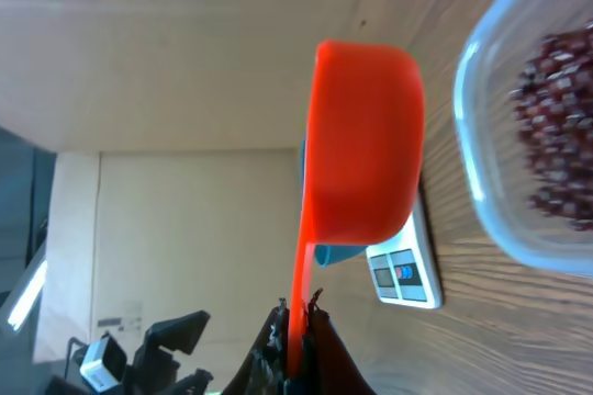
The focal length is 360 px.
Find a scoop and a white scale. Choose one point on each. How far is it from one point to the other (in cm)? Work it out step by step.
Scoop: pixel (366, 111), depth ≈ 9.0 cm
White scale: pixel (400, 258), depth ≈ 39.9 cm
Offset in the image plane ≈ 12.7 cm
Depth offset = 39.9 - 9.0 = 30.9 cm
Total distance = sqrt(offset in the image plane^2 + depth offset^2) = sqrt(12.7^2 + 30.9^2) = 33.4 cm
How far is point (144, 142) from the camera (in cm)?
101.4
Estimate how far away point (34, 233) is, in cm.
293.8
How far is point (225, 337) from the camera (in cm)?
116.3
